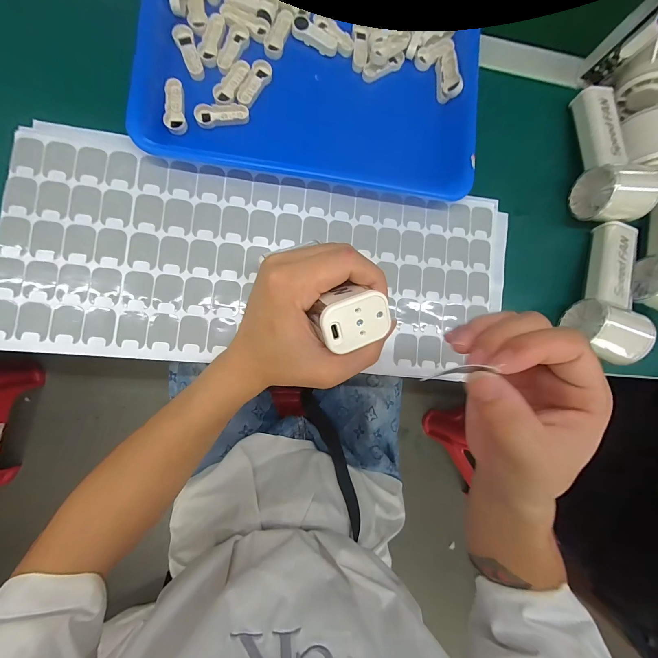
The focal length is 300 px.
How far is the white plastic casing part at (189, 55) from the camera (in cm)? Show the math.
Opposite edges: (179, 24), (198, 81)
True size ≈ 5.9 cm
Apparent size = √((198 − 179)² + (81 − 24)²) = 60 px
Depth = focal length × true size / apparent size = 300 × 5.9 / 60 = 29.5 cm
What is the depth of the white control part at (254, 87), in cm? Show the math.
Opposite edges: (267, 62), (242, 105)
True size ≈ 5.0 cm
Apparent size = √((267 − 242)² + (105 − 62)²) = 50 px
Depth = focal length × true size / apparent size = 300 × 5.0 / 50 = 30.0 cm
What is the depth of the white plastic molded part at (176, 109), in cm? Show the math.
Opposite edges: (170, 78), (176, 134)
True size ≈ 5.5 cm
Apparent size = √((176 − 170)² + (134 − 78)²) = 56 px
Depth = focal length × true size / apparent size = 300 × 5.5 / 56 = 29.5 cm
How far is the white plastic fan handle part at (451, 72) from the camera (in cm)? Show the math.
Opposite edges: (450, 42), (454, 98)
True size ≈ 6.2 cm
Apparent size = √((454 − 450)² + (98 − 42)²) = 56 px
Depth = focal length × true size / apparent size = 300 × 6.2 / 56 = 33.2 cm
